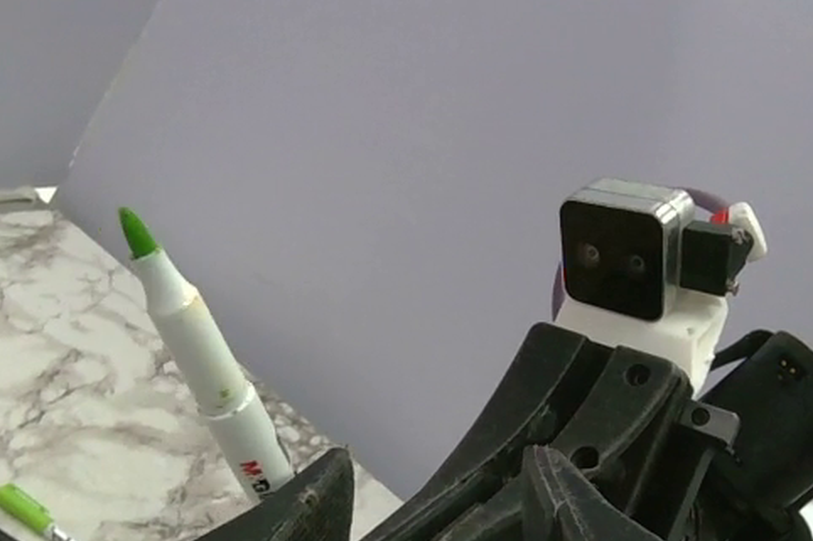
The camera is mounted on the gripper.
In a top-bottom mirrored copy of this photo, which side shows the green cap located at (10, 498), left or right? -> left
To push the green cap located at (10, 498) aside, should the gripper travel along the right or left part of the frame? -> left
